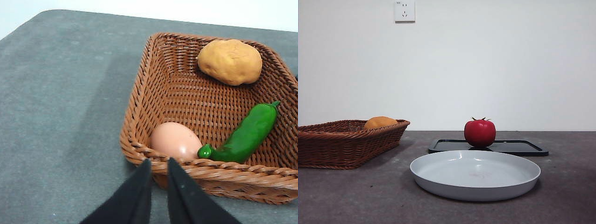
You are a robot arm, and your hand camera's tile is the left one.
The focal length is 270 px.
Do you think the potato at (229, 61) or the green pepper at (243, 135) is closer to the camera?
the green pepper
How far is the egg at (176, 140) from where the picture was taken in centimeters?
about 24.2 cm
What's the depth of pixel (37, 175) in this frame in centimeters?
about 26.0 cm
Work out how far pixel (143, 183) is from the camera's viewpoint. (in centimeters)
about 9.7 cm
Any idea how far the potato at (229, 61) is from the green pepper at (243, 135) in centimeters?
about 13.7 cm
